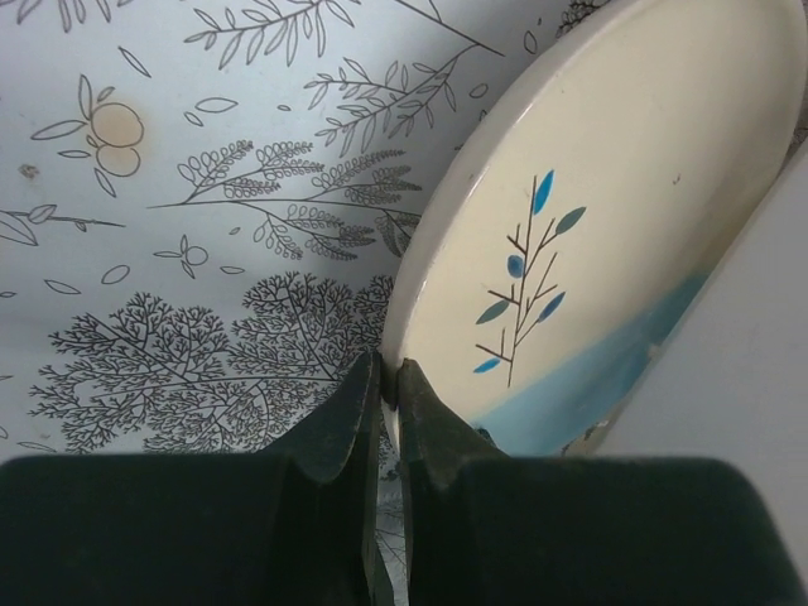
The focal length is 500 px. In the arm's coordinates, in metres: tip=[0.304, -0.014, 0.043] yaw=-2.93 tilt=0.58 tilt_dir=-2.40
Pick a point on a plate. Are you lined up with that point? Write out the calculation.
Plate: at (578, 221)
Where the gripper would land: (350, 319)
Error right in the image: about 0.075 m
Error up in the image: about 0.030 m
Image right, in the arm's axes = (cos(yaw), sin(yaw)) = (cos(-2.93), sin(-2.93)) = (-0.978, -0.210)
Image up, in the arm's axes = (-sin(yaw), cos(yaw)) = (0.210, -0.978)
Move = error right * image right + error up * image up = 0.075 * (-0.978, -0.210) + 0.030 * (0.210, -0.978) = (-0.067, -0.045) m
Goal = tip + move = (0.304, -0.014) + (-0.067, -0.045) = (0.237, -0.059) m
Length of the move = sqrt((-0.067)^2 + (-0.045)^2) = 0.081 m
Lined up (within 0.02 m)? 0.081 >= 0.02, so no
